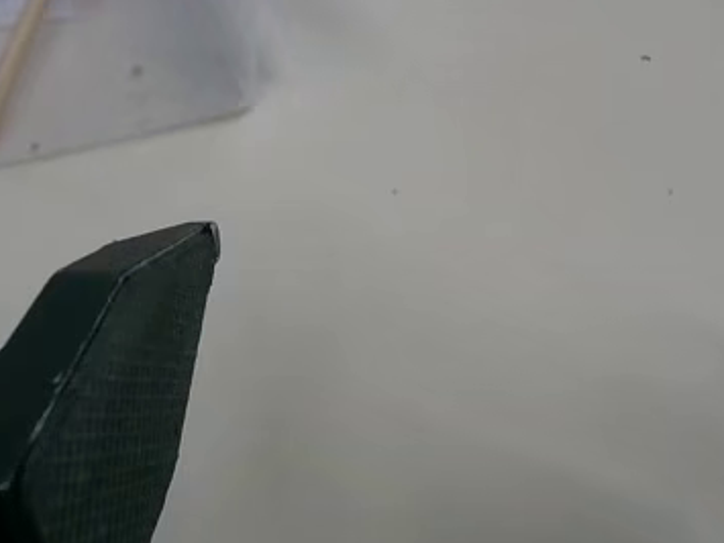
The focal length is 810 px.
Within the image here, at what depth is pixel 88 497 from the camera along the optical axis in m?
0.069

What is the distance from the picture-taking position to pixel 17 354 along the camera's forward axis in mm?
69

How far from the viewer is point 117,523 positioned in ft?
0.245

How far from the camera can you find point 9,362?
0.225ft

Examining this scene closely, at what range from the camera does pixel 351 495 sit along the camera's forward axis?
118mm

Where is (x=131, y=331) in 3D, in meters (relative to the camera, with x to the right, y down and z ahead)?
(-0.021, 0.005, 0.077)

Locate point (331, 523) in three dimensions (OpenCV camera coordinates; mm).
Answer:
(-4, 35, 115)

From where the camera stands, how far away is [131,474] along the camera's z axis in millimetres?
77

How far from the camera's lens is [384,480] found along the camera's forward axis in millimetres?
120

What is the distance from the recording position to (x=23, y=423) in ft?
0.206

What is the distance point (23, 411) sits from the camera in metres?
0.064

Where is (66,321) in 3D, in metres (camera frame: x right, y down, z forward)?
(-0.025, 0.004, 0.072)
